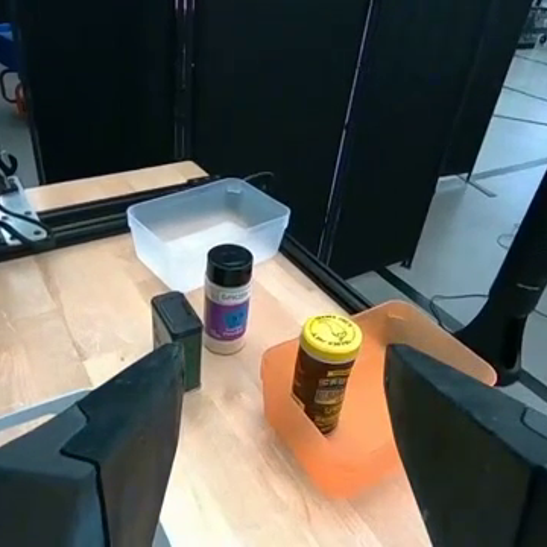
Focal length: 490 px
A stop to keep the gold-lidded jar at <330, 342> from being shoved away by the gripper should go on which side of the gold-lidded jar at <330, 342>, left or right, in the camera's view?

Right.

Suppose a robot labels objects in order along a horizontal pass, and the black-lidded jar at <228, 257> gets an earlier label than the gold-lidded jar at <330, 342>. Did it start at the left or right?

Left.

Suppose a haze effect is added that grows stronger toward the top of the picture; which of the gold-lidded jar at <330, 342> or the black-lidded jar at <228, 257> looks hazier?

The black-lidded jar.

